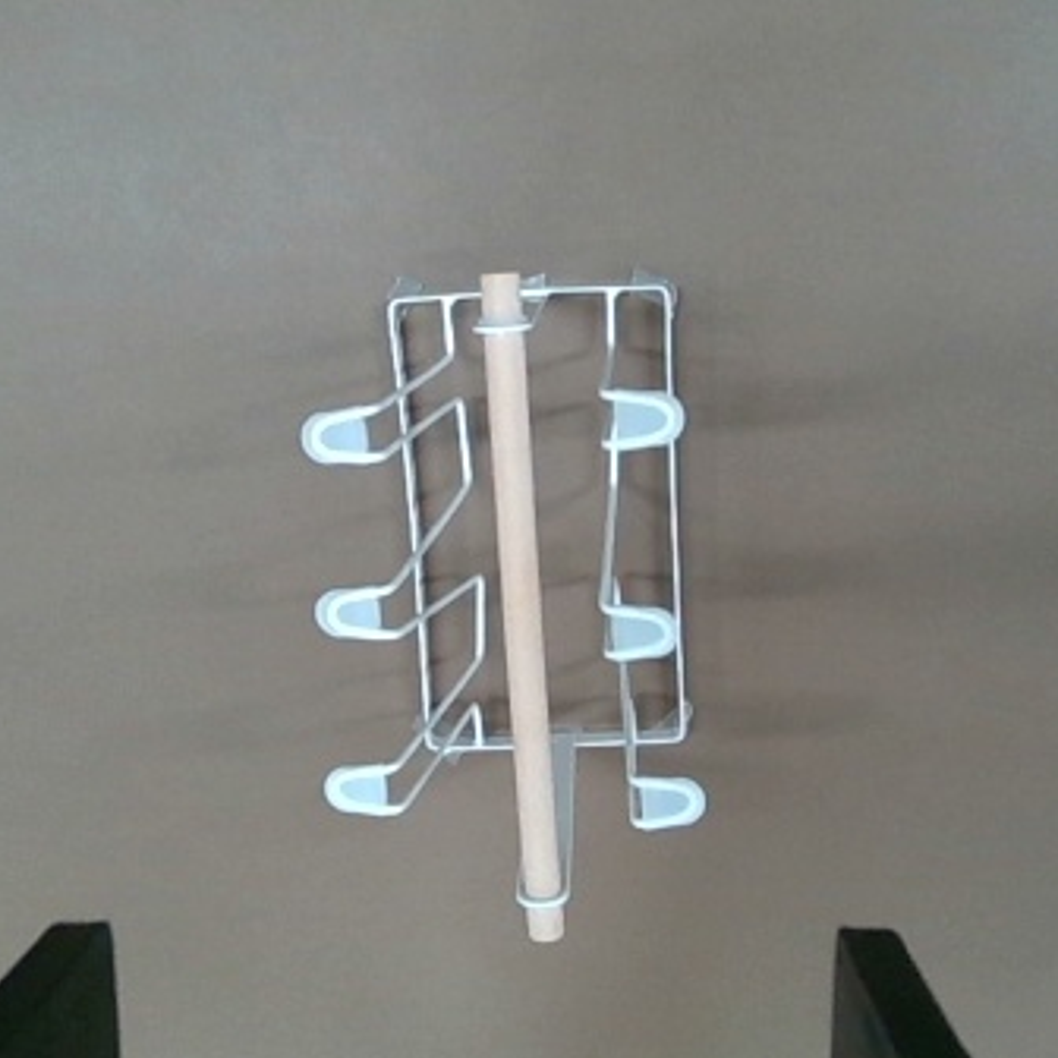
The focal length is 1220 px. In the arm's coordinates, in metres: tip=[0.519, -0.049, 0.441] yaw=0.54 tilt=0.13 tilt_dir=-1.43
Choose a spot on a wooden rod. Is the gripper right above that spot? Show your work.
Wooden rod: at (502, 313)
Spot straight below the gripper: (574, 481)
Offset right in the picture ≈ -0.017 m
Offset up in the picture ≈ 0.085 m
Picture right, in the arm's axes = (cos(yaw), sin(yaw)) = (cos(0.54), sin(0.54)) = (0.858, 0.514)
Picture up, in the arm's axes = (-sin(yaw), cos(yaw)) = (-0.514, 0.858)
Move = offset right × picture right + offset up × picture up = -0.017 × (0.858, 0.514) + 0.085 × (-0.514, 0.858) = (-0.058, 0.064) m
New position = tip + move = (0.519, -0.049) + (-0.058, 0.064) = (0.461, 0.015) m
Length of the move = √((-0.058)² + 0.064²) = 0.086 m
Lined up (within 0.02 m)? 0.086 ≥ 0.02, so no
